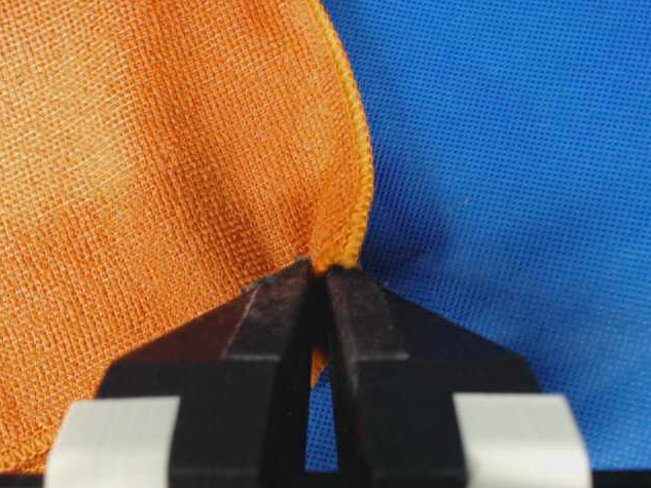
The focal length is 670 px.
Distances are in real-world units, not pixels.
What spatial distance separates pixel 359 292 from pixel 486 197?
5.6 cm

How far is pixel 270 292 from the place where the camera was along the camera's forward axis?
0.12 metres

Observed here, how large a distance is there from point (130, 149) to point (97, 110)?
14 millimetres

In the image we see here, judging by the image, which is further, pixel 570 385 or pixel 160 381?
pixel 570 385

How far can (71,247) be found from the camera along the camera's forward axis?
173 mm

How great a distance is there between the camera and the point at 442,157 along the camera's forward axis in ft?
0.54

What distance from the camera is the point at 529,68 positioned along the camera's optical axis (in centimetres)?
16.6

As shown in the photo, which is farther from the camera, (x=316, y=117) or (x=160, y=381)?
(x=316, y=117)

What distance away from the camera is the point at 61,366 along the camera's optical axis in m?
0.17

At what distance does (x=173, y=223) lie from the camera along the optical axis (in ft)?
0.57

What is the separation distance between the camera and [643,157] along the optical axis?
0.16m

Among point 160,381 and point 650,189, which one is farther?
point 650,189

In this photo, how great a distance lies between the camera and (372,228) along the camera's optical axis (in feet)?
0.54

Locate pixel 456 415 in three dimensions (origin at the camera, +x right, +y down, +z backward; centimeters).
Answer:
(1.4, 1.9, -7.4)

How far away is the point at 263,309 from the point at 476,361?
0.04 metres

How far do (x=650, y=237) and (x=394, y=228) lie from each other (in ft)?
0.20

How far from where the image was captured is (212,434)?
2.73 inches

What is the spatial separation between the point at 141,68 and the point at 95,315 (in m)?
0.07

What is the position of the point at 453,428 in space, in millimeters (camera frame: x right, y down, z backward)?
(14, 20, -71)

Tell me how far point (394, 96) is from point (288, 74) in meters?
0.03

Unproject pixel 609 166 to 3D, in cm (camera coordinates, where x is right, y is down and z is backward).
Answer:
(6.8, -1.9, -16.1)
